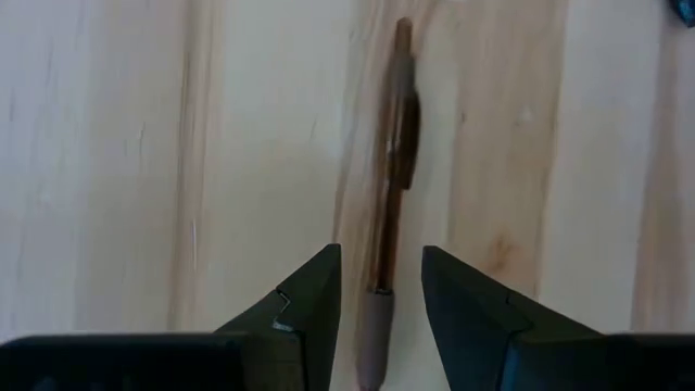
* **the brown pen from gripper fingertips:** 0.055 meters
